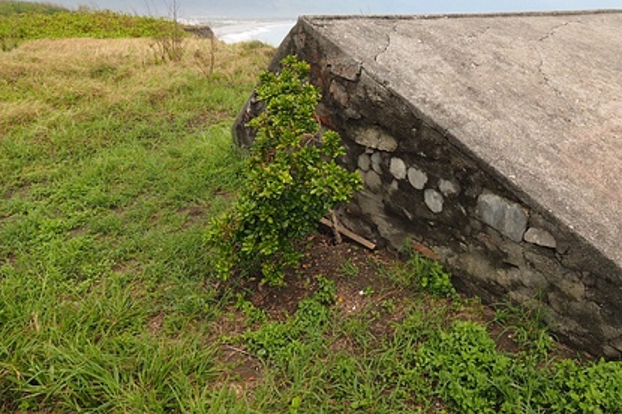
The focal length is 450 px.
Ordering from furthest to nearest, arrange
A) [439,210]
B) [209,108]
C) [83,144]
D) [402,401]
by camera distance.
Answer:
[209,108], [83,144], [439,210], [402,401]

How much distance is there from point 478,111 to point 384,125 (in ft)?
1.96

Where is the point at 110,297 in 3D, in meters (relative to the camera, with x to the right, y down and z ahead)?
(-1.16, 0.53, 2.93)

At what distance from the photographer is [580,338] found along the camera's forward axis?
83.7 inches

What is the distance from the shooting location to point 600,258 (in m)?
1.92

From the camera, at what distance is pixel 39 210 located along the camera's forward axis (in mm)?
4003

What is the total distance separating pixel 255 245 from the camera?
8.98 ft

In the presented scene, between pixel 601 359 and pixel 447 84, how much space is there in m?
1.81

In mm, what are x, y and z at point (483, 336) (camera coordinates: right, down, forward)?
(883, 657, 2220)

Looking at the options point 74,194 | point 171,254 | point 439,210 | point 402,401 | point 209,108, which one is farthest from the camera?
point 209,108

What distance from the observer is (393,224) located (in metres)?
2.95

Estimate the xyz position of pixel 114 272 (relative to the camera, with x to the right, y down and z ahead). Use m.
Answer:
(-1.24, 0.41, 3.19)

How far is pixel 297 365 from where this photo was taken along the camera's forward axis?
2321 mm

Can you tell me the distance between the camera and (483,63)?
324 centimetres

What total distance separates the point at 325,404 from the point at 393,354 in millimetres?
420

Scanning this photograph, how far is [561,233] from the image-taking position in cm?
204

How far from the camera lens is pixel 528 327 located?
229 centimetres

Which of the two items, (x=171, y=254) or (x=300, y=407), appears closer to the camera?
(x=300, y=407)

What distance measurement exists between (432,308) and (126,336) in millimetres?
1638

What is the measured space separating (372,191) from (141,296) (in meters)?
1.57

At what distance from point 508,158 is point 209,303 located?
6.41 feet

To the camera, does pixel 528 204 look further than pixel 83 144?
No

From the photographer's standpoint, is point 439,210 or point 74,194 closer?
point 439,210
